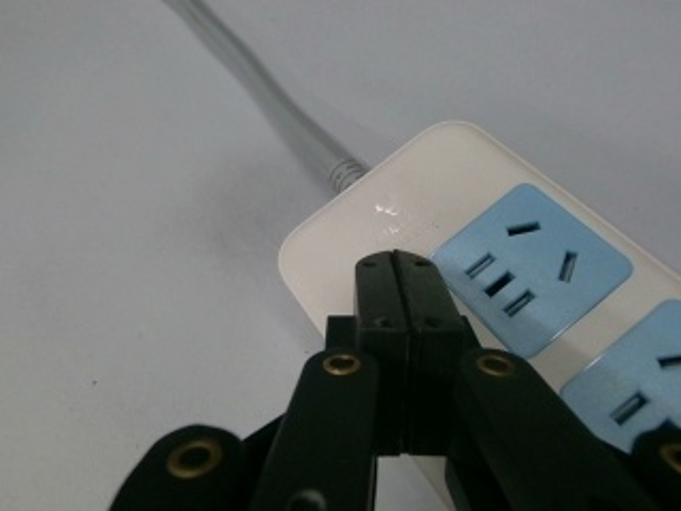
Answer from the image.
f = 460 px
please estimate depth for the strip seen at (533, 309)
10.2 centimeters.
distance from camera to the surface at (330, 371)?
6.9 centimeters.
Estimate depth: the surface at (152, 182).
19.9 centimeters.
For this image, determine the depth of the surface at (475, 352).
7.2 centimeters.
